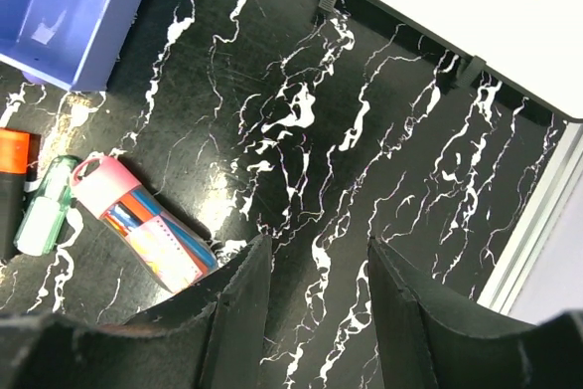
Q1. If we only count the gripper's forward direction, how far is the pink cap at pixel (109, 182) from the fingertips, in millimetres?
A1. 120 millimetres

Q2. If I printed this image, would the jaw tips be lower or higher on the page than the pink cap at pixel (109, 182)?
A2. lower

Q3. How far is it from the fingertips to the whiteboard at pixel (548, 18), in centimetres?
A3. 31.1 centimetres

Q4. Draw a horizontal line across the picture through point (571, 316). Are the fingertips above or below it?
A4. above

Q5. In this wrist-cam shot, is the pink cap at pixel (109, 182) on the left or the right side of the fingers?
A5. left

